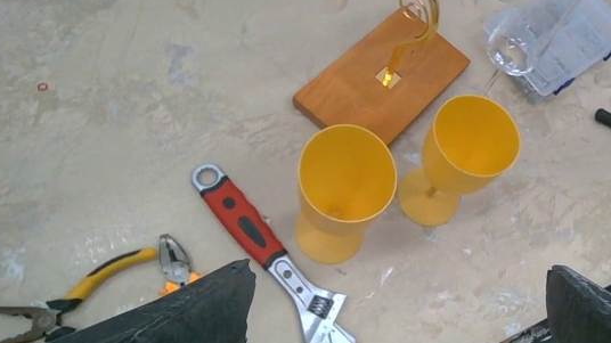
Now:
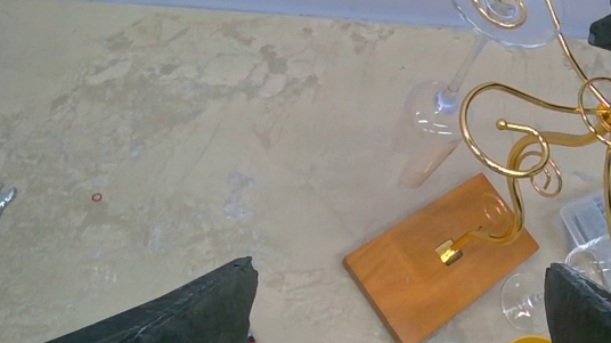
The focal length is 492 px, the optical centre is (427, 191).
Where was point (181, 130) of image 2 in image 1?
[106, 15]
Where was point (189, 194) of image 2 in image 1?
[132, 70]
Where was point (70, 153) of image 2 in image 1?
[1, 52]
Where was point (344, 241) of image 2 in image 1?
[290, 86]
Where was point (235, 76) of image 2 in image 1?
out of view
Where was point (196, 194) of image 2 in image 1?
[139, 69]
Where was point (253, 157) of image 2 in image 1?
[184, 28]
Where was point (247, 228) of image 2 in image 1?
[196, 90]
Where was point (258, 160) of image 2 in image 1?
[189, 30]
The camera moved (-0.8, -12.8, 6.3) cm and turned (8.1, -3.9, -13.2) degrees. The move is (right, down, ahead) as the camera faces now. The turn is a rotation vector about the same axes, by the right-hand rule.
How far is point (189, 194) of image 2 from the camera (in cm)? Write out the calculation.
In image 1: (132, 70)
Lens distortion: small
Corrected for the turn = (132, 70) rotated by (-8.1, 3.9, 13.2) degrees = (209, 88)
Disparity in y = 88 − 194 = -106 px
Pixels from centre = 88 − 191 = -103 px
Depth = (focal length × move down − pixels from centre × move ahead) ÷ disparity = (492 × (-12.8) − (-103) × 6.3) ÷ (-106) = (-6297.6 − (-648.9)) ÷ (-106) = -5648.7 ÷ (-106) = 53.3 cm
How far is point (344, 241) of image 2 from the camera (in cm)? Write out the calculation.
In image 1: (290, 86)
Lens distortion: small
Corrected for the turn = (290, 86) rotated by (-8.1, 3.9, 13.2) degrees = (347, 134)
Disparity in y = 134 − 241 = -107 px
Pixels from centre = 134 − 191 = -57 px
Depth = (focal length × move down − pixels from centre × move ahead) ÷ disparity = (492 × (-12.8) − (-57) × 6.3) ÷ (-107) = (-6297.6 − (-359.1)) ÷ (-107) = -5938.5 ÷ (-107) = 55.5 cm
